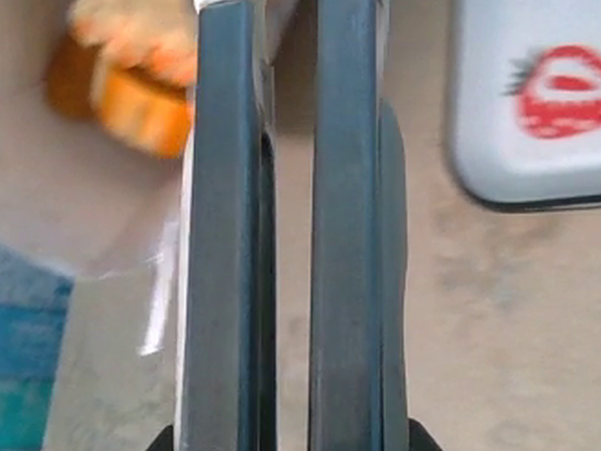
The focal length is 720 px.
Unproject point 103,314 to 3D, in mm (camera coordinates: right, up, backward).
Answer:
(-194, -88, -698)

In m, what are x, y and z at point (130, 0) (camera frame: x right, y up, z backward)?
(-0.093, 0.123, -0.387)

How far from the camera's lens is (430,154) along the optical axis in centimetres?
40.5

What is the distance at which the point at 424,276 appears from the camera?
39.3cm

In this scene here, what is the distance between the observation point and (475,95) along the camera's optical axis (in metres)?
0.373

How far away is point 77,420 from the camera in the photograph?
700mm

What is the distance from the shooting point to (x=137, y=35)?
1.283 ft

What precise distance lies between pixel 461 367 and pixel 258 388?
30.2cm

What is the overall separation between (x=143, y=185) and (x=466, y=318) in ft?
0.711

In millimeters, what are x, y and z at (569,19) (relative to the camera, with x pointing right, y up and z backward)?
(130, 100, -347)

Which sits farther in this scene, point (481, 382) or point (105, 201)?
point (105, 201)

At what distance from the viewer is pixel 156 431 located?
0.582 m

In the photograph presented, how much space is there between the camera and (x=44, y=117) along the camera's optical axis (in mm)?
419

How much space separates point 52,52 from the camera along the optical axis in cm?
43.1

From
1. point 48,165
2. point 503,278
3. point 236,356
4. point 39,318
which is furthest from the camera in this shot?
point 39,318

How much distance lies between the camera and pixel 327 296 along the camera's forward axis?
79 mm

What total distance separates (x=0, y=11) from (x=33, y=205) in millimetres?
106

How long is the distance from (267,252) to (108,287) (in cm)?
64.0

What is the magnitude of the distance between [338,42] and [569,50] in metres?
0.291

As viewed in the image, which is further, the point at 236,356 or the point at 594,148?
the point at 594,148

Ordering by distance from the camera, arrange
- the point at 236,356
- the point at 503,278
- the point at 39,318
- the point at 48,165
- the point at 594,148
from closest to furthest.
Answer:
the point at 236,356, the point at 594,148, the point at 503,278, the point at 48,165, the point at 39,318

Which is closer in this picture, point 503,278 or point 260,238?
point 260,238

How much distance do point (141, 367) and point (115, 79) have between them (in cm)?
29.4
